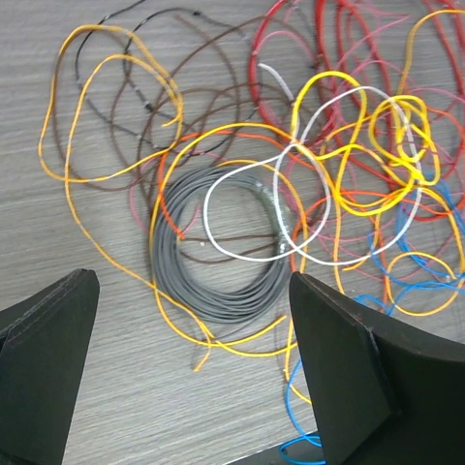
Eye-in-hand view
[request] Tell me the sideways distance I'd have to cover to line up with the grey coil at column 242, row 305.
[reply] 3.6 centimeters right
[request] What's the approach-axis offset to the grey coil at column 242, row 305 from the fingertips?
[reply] 6.4 centimeters
